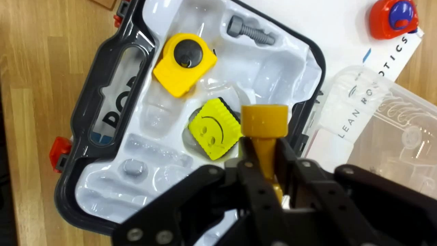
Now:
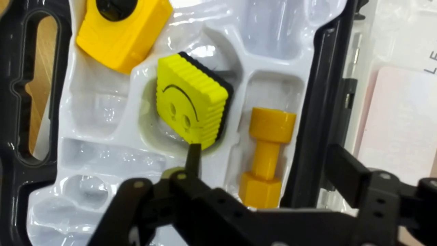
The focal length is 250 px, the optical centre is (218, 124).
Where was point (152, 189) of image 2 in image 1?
on the gripper
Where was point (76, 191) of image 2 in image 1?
[121, 169]
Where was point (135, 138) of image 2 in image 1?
[175, 143]
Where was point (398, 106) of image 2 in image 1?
[322, 153]
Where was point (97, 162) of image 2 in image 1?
[144, 153]
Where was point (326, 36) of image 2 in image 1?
[297, 108]
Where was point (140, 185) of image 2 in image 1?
on the gripper
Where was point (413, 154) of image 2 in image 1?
hidden
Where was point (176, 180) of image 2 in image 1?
on the gripper
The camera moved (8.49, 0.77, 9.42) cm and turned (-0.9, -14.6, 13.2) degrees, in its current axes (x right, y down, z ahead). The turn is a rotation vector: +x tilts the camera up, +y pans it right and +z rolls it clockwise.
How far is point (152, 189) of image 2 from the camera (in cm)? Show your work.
Same point in image 1: it moves with the camera, so can't triangulate
Depth: about 10.9 cm
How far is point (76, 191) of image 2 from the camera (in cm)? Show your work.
Same point in image 1: (121, 169)
Lens distortion: small
Without the rotation = (121, 169) rotated by (0.9, 14.6, -13.2) degrees = (200, 175)
Shift in x = 200 - 76 = 124 px
Pixels from centre = 200 - 218 = -18 px
Depth = (focal length * move right - pixels from centre * move ahead) / shift = (250 * 8.49 - (-18) * 9.42) / 124 = (2122.5 - (-169.56)) / 124 = 2292.06 / 124 = 18.5 cm
